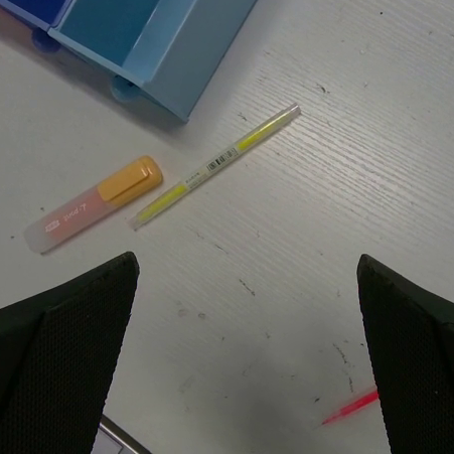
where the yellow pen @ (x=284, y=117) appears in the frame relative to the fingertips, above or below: above
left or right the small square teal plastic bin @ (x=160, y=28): left
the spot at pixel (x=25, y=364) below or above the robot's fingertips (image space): below
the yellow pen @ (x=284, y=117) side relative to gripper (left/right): right
